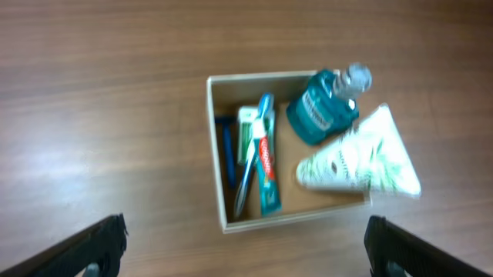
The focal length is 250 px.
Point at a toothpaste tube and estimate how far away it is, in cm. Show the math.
Position in the image: (271, 206)
Endpoints: (261, 119), (271, 212)
Span in the image = √((271 - 261)² + (212 - 119)²) = 94 px
True span ≈ 14.4 cm
Distance from the camera = focal length · true span / span in the image = 250 · 14.4 / 94 = 38.3 cm
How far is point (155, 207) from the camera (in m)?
0.364
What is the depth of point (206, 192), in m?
0.380
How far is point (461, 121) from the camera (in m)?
0.489
